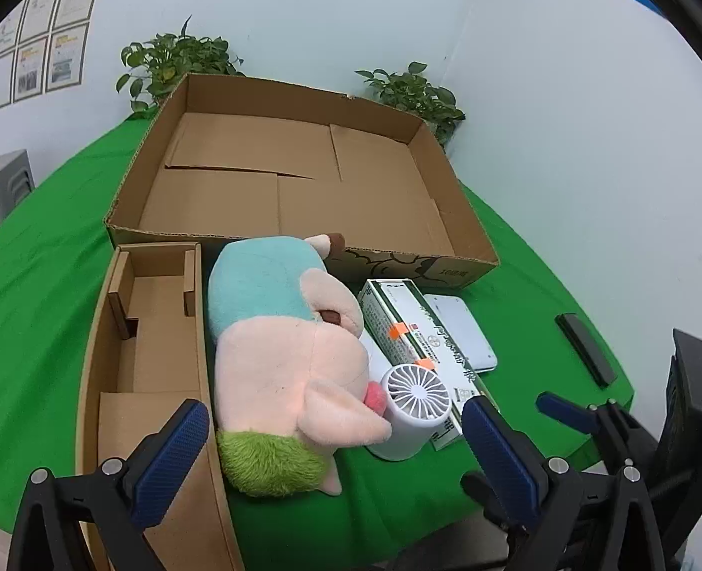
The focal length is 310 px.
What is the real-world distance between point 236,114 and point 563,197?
93.2cm

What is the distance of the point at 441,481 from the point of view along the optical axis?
237mm

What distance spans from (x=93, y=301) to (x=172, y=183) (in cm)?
18.2

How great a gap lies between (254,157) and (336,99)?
0.673 feet

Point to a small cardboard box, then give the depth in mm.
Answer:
(155, 333), 206 mm

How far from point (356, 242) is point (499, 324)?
0.875 ft

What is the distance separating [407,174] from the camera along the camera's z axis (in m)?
0.57

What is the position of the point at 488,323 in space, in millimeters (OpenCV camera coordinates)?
(216, 57, 449)

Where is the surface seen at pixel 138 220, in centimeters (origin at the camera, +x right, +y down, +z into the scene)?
(-24.3, -8.1, 29.0)

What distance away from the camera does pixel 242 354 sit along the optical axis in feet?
0.54

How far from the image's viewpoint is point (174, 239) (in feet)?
0.78

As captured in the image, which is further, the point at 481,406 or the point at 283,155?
the point at 283,155

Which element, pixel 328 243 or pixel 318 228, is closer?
pixel 328 243

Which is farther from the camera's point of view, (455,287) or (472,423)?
(455,287)

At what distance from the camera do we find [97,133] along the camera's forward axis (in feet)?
3.44

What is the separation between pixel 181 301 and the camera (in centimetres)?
23.5

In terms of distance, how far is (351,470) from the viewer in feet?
0.74

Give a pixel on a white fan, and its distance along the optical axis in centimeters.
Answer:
[414,413], 20.9 centimeters

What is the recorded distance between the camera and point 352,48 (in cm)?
115.4

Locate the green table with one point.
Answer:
(35, 288)
